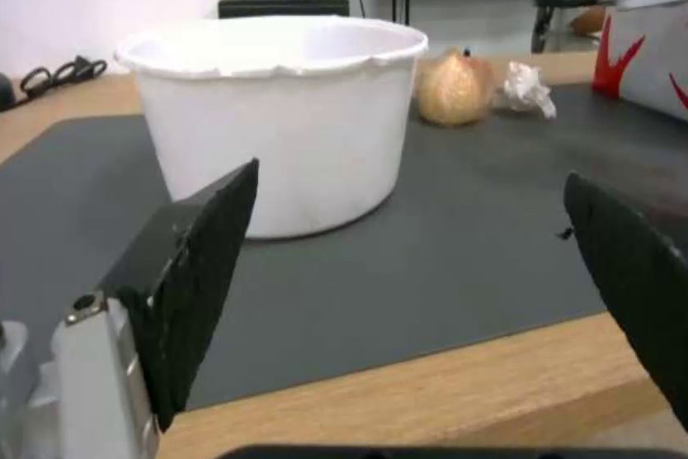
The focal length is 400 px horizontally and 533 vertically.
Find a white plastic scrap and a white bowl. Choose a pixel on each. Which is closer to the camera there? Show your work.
White plastic scrap: at (524, 94), depth ≈ 47.2 cm
White bowl: at (303, 94), depth ≈ 23.0 cm
Comparison: 23.0 < 47.2
Answer: white bowl
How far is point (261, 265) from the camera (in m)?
0.252
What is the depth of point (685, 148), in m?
0.409
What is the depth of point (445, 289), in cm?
23.8
